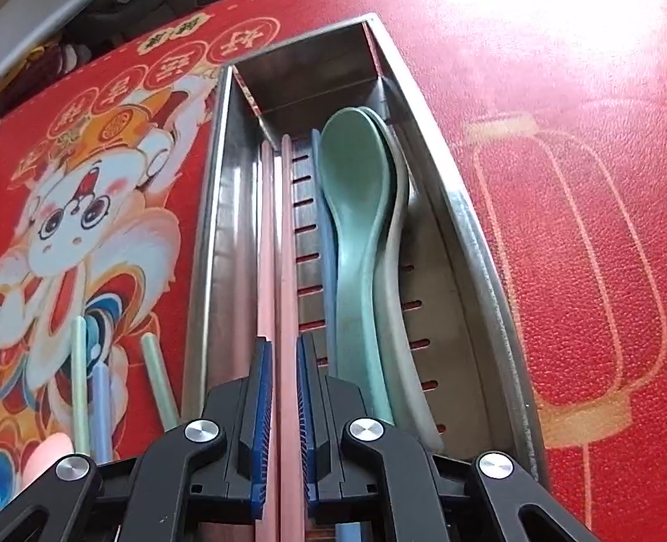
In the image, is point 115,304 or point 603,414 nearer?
point 603,414

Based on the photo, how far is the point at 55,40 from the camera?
0.65 metres

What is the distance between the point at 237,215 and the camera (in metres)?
0.17

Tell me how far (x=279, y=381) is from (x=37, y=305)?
0.605 feet

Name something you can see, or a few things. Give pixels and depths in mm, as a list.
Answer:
- blue chopstick [328, 251]: 164 mm

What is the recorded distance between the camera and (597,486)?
0.10m

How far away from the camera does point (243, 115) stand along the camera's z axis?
0.701ft

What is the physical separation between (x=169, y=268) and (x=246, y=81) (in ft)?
0.39

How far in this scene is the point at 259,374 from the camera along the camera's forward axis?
0.10 m

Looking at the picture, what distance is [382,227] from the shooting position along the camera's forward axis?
0.15 meters

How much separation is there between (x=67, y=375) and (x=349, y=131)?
18.9 centimetres

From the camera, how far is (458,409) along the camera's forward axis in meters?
0.13

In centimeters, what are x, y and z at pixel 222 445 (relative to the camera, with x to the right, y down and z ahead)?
(-2.1, 3.5, 7.4)

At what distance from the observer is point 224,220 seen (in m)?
0.16

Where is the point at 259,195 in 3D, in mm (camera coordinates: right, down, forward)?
(-37, -38, 201)

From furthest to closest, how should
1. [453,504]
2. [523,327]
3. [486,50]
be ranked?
[486,50] → [523,327] → [453,504]

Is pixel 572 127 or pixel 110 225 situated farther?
pixel 110 225

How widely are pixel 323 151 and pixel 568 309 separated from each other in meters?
0.12
